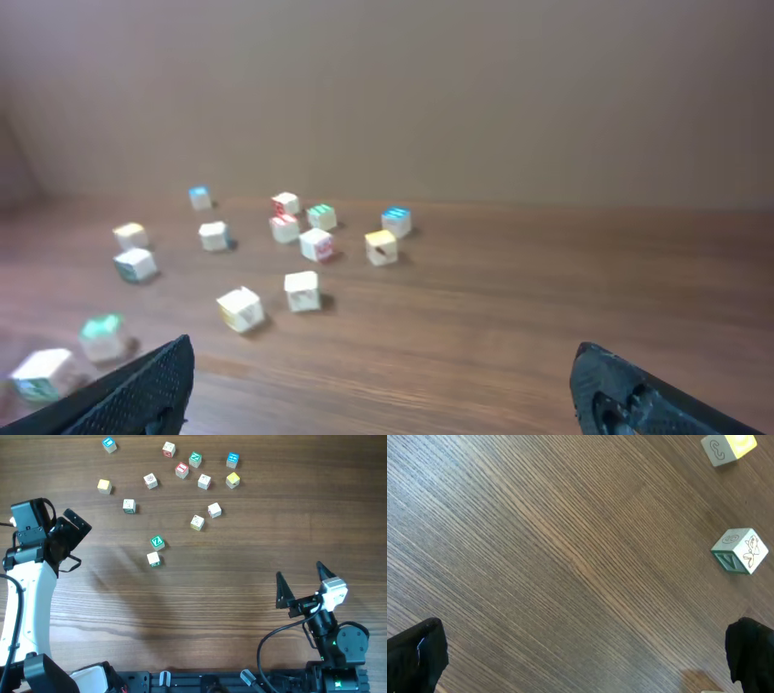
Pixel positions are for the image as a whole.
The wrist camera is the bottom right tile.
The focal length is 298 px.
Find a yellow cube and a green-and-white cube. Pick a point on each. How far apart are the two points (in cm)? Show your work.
Yellow cube: at (728, 441), depth ≈ 26.1 cm
Green-and-white cube: at (740, 550), depth ≈ 25.8 cm
Offset in the image plane ≈ 9.6 cm
Depth offset = 26.1 - 25.8 = 0.3 cm
Straight-line distance = √(offset in the image plane² + depth offset²) = √(9.6² + 0.3²) = 9.6 cm
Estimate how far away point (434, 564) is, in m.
0.209
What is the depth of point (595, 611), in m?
0.244
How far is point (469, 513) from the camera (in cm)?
21.9
